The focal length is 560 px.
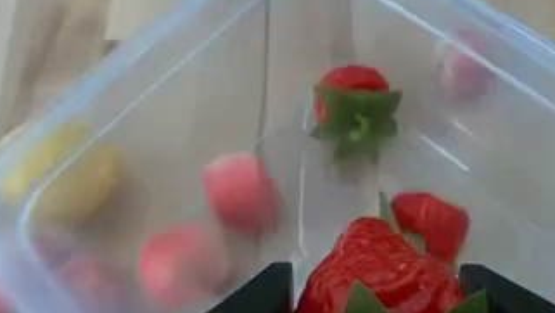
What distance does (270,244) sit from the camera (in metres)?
0.230

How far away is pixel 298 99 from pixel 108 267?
11.1 cm

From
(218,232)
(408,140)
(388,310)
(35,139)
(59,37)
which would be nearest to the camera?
(388,310)

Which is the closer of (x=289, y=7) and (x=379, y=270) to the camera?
(x=379, y=270)

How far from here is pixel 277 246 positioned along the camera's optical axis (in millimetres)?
229

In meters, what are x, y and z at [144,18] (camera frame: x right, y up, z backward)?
(-0.069, 0.072, -0.306)

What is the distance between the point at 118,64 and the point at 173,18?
26 millimetres

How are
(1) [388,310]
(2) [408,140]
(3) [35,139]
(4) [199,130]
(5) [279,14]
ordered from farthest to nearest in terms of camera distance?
(5) [279,14]
(4) [199,130]
(2) [408,140]
(3) [35,139]
(1) [388,310]

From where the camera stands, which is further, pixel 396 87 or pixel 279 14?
pixel 279 14

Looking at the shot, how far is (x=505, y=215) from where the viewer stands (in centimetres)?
21.6

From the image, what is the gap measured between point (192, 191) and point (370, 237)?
16.1cm

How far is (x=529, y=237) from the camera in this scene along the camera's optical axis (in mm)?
210

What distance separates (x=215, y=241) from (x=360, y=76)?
8.5 centimetres

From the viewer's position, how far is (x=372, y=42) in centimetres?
26.9

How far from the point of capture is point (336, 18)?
0.919 ft

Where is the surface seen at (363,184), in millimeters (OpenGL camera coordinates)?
(37, -12, -235)

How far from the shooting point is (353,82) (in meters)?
0.222

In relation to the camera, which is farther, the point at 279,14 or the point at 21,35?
the point at 21,35

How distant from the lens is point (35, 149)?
0.195 m

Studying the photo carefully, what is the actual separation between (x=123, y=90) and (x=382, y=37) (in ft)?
0.419

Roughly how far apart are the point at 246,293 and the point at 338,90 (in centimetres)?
14.2

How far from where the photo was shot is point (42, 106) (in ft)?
0.955

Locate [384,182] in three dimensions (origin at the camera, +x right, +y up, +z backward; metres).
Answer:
(0.046, -0.011, -0.233)
